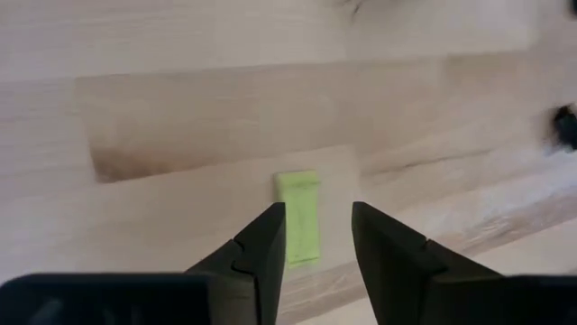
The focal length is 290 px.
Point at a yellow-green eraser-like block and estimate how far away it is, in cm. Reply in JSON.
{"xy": [297, 184], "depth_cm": 15.9}
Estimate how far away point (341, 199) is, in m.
0.167
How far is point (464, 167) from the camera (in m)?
0.200
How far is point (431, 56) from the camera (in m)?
0.191
